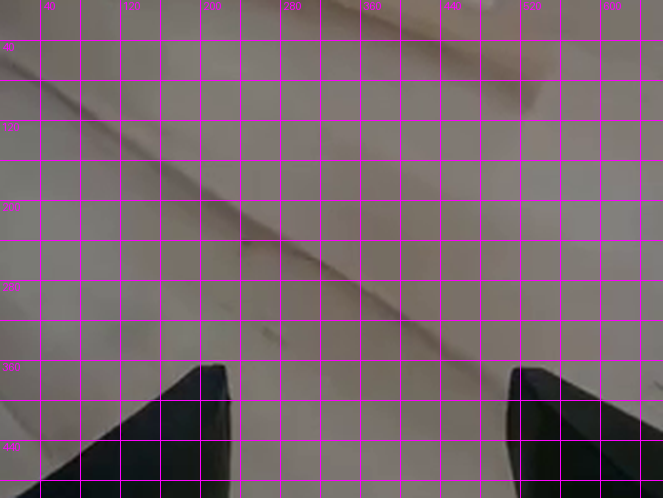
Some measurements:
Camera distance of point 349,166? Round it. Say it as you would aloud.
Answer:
Twenty-seven centimetres.
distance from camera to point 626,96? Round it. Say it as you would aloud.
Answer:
Twenty-two centimetres.
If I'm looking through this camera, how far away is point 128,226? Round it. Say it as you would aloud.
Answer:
Thirty-three centimetres.
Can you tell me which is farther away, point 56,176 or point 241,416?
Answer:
Point 56,176.
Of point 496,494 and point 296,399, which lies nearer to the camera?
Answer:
Point 496,494.
